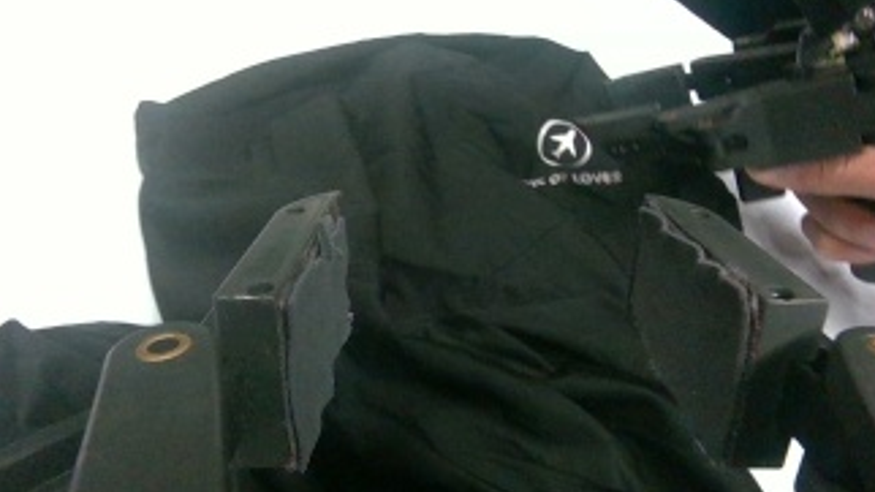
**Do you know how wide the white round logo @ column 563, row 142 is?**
2.3 cm

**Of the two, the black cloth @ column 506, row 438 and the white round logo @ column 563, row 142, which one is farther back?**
The white round logo

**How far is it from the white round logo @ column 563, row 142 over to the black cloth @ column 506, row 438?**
13.1 cm

